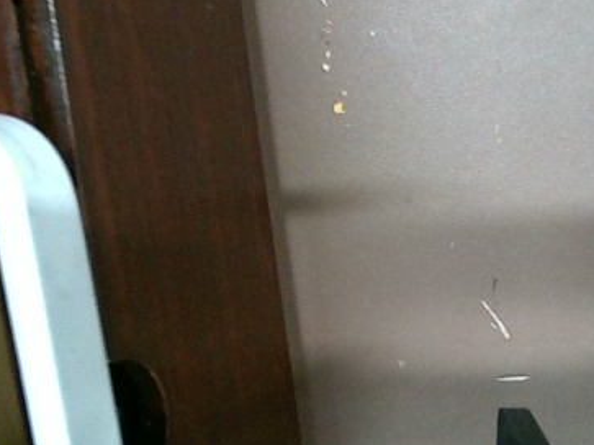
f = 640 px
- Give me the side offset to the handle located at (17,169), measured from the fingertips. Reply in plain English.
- Best guess: 4.3 centimeters left.
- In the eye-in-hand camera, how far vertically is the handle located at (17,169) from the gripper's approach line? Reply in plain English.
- Go 7.0 centimeters up.
